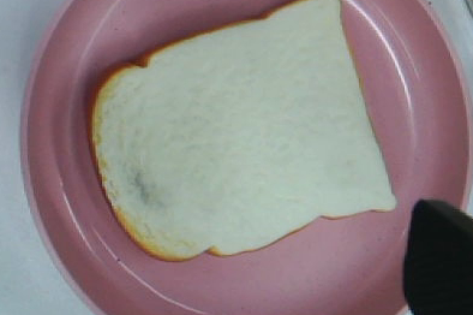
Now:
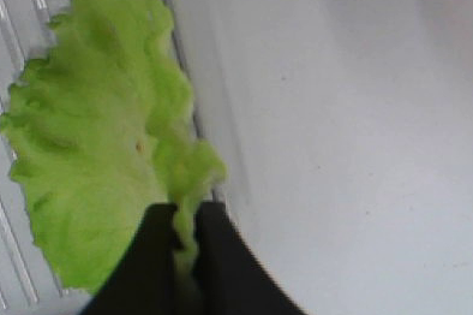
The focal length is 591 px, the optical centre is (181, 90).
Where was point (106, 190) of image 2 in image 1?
out of view
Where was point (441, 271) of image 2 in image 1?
out of view
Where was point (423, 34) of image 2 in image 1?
[35, 271]
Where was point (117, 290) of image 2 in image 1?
on the gripper
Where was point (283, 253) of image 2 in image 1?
out of view
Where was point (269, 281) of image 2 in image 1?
on the gripper
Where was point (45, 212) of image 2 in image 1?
out of view
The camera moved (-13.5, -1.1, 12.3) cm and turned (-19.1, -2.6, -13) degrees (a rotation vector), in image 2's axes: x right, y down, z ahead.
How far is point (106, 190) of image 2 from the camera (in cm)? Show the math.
In image 1: out of view, so can't triangulate
Depth by eye ~ 16.3 cm
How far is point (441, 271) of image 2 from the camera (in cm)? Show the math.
In image 1: out of view, so can't triangulate
Depth by eye ~ 20.2 cm
